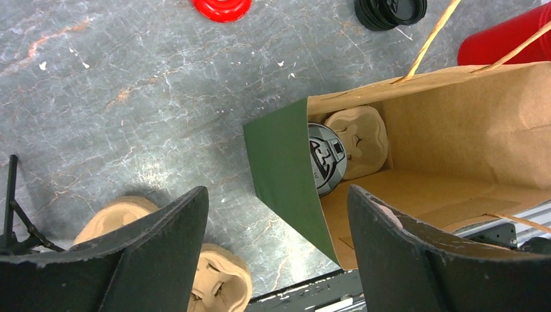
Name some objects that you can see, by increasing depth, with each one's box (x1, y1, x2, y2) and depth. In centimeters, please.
1. green paper bag: [244, 36, 551, 269]; 30.0 cm
2. round grey tin: [308, 123, 347, 197]; 31.9 cm
3. red cup: [457, 3, 551, 66]; 48.4 cm

